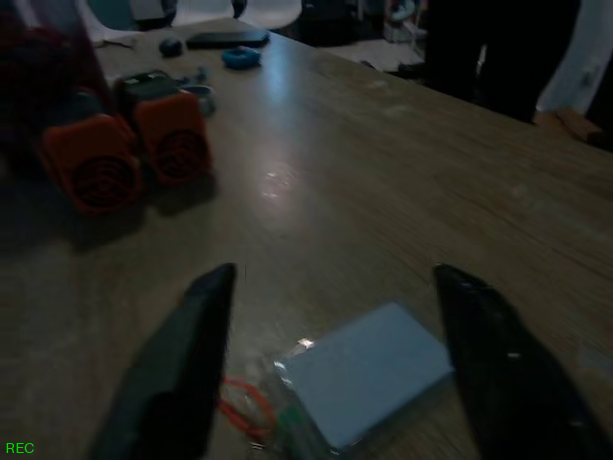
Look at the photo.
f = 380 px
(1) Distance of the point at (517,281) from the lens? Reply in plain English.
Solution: In this image, the depth of the point at (517,281) is roughly 235 mm.
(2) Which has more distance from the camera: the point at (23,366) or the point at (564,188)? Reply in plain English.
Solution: Depth comparison of the point at (564,188) and the point at (23,366): the farther is the point at (564,188).
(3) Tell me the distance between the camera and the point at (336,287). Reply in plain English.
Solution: The point at (336,287) sits 242 mm from the camera.
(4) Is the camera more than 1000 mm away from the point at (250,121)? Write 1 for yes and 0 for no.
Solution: 0
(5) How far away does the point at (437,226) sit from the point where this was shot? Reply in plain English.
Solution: The distance between the lens and the point at (437,226) is 281 mm.
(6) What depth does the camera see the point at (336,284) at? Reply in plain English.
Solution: The distance between the lens and the point at (336,284) is 245 mm.
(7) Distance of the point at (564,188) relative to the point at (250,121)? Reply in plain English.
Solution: The straight-line distance between the point at (250,121) and the point at (564,188) is 335 mm.
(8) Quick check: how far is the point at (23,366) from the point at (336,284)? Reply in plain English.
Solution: The real-world distance between the point at (23,366) and the point at (336,284) is approximately 186 mm.
